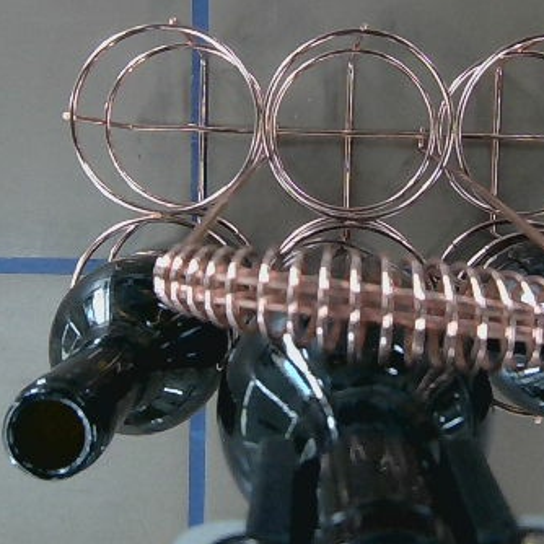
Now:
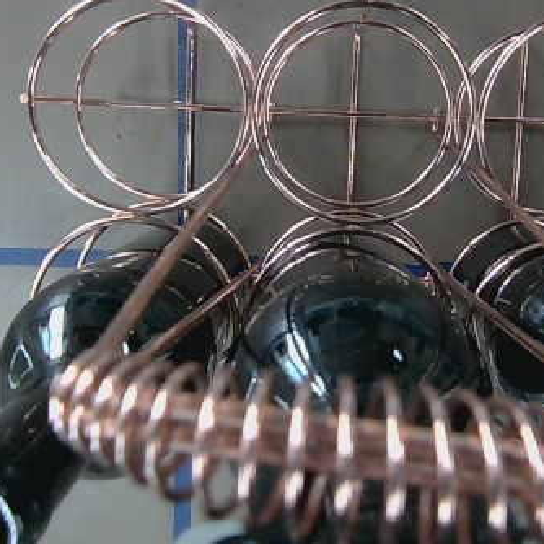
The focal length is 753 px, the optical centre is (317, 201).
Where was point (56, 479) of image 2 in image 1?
[117, 404]
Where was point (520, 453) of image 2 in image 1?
[470, 301]
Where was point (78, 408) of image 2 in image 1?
[175, 281]
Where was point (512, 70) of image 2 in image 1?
[487, 92]
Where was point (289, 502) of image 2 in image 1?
[316, 336]
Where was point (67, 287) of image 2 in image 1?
[105, 273]
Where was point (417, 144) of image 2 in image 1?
[405, 159]
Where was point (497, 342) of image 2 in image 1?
hidden
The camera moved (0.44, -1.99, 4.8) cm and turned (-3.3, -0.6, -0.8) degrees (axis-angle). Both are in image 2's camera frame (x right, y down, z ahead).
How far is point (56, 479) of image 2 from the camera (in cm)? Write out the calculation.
In image 1: (117, 404)
Lens distortion: small
Without the rotation = (117, 404) rotated by (3.3, 0.6, 0.8) degrees = (126, 355)
Disparity in y = 355 − 479 = -124 px
Pixels from centre = 355 − 201 = 154 px
Depth = (focal length × move down − pixels from centre × move ahead) / disparity = (753 × (-1.99) − 154 × 4.8) / (-124) = (-1498.47 − 739.2) / (-124) = -2237.67 / (-124) = 18.0 cm
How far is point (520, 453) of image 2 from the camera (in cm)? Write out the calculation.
In image 1: (470, 301)
Lens distortion: small
Without the rotation = (470, 301) rotated by (3.3, 0.6, 0.8) degrees = (476, 259)
Disparity in y = 259 − 453 = -194 px
Pixels from centre = 259 − 201 = 58 px
Depth = (focal length × move down − pixels from centre × move ahead) / disparity = (753 × (-1.99) − 58 × 4.8) / (-194) = (-1498.47 − 278.4) / (-194) = -1776.87 / (-194) = 9.2 cm
